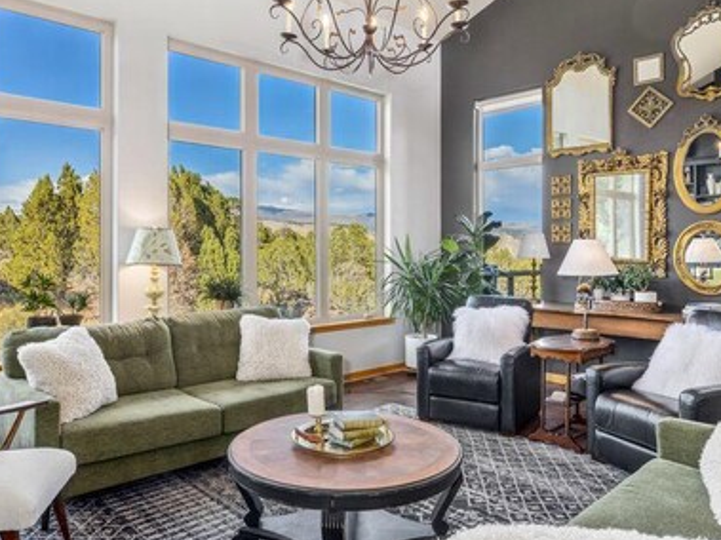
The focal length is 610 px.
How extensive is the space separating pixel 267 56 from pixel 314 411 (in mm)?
3698

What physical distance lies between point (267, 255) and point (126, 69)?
1.97 meters

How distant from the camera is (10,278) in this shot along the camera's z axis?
4100 mm

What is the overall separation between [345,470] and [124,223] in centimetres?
292

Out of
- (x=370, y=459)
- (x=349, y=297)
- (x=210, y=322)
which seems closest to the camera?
(x=370, y=459)

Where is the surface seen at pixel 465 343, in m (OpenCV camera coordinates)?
(0.80, 0.56, 4.70)

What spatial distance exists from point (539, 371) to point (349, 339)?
204 centimetres

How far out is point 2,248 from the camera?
406 centimetres

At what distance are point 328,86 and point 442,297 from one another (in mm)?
2371

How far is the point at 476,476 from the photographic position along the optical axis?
354cm

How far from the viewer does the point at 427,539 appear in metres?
2.64

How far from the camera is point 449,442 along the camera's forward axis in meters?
2.74

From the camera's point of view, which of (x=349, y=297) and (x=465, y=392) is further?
(x=349, y=297)

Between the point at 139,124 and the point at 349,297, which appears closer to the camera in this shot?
the point at 139,124

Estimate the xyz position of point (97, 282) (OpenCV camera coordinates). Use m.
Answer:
(-1.96, 0.09, 4.49)

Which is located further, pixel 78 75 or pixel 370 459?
pixel 78 75

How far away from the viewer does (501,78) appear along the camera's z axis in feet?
20.3

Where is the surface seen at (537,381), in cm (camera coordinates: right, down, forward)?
(131, 83, 458)

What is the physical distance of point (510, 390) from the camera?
13.9 feet

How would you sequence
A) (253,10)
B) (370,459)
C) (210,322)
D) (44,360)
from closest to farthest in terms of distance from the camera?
(370,459), (44,360), (210,322), (253,10)

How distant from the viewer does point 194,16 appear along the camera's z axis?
4.86 m

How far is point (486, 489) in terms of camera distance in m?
3.36

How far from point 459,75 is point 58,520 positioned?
219 inches
